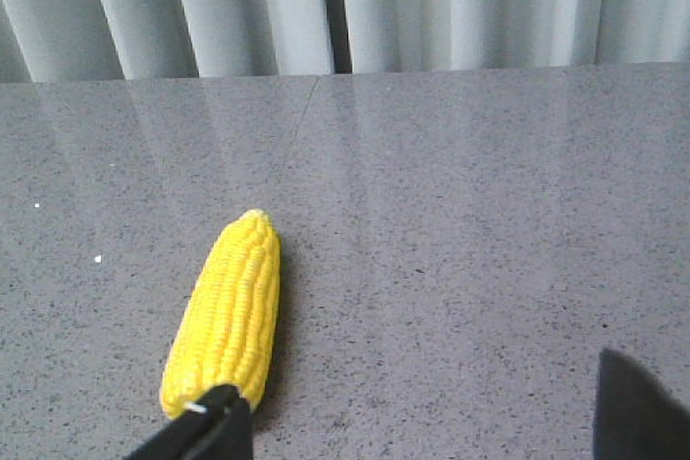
<question>How far does the corn lie from the point of view of this shot, in centimeters? Tell me briefly.</question>
<answer>The corn sits 35.2 cm from the camera.</answer>
<question>In order to align with the corn, should the arm translate left or right? Tell me briefly.</question>
<answer>Relative to the end effector, the corn falls on the left.</answer>
